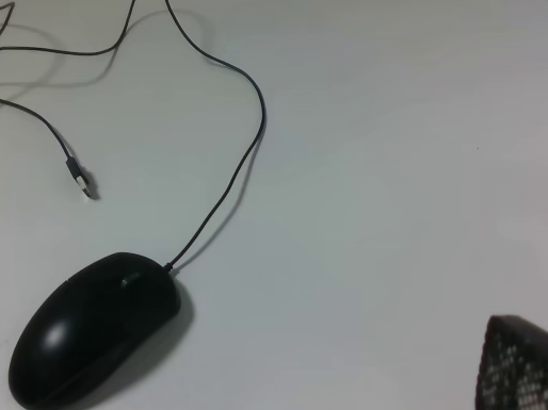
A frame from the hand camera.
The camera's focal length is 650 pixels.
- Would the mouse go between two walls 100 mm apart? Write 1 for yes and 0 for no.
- 1
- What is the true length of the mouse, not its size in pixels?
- 112 mm.
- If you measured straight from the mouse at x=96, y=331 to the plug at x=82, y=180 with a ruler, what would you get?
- About 141 mm.
